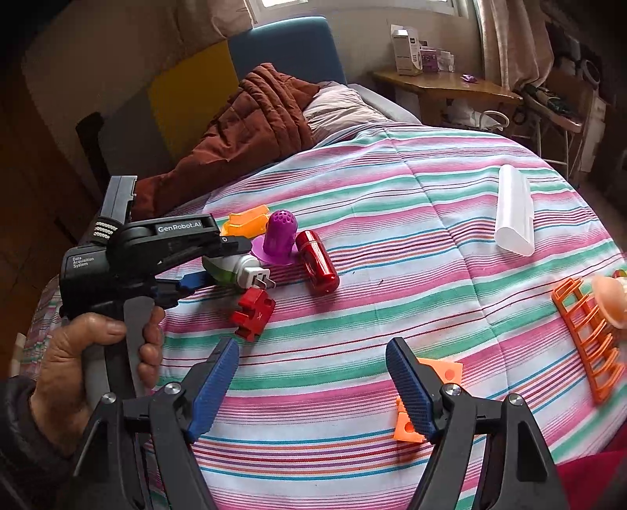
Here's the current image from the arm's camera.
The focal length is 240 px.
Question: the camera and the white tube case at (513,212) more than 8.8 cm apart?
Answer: Yes

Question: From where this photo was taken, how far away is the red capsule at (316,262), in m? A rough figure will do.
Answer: 0.22 m, roughly.

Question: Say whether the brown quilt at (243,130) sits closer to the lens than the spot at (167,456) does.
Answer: No

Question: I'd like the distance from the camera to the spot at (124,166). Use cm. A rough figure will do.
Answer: The spot at (124,166) sits about 77 cm away.

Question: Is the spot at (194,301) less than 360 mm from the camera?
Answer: Yes

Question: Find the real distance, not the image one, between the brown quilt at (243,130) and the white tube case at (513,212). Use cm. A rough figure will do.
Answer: About 46 cm apart.

